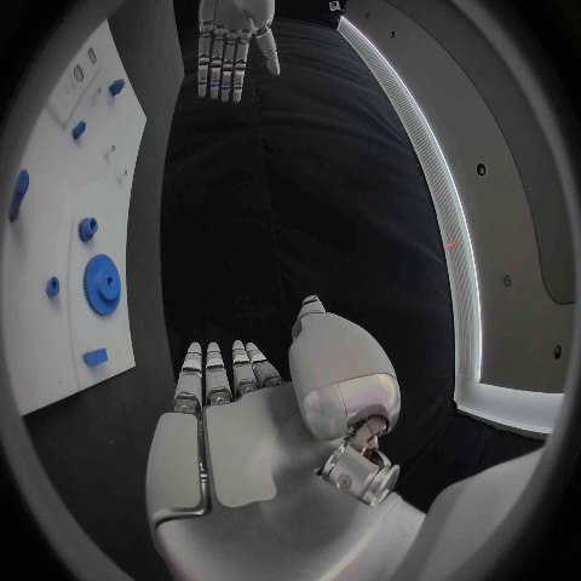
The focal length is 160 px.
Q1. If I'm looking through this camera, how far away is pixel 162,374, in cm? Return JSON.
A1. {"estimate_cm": 24.8}

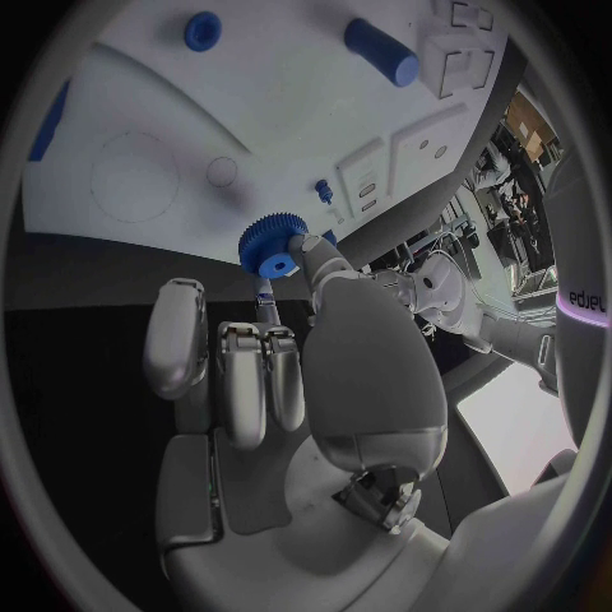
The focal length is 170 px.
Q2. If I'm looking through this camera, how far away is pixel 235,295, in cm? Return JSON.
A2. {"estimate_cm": 32.8}

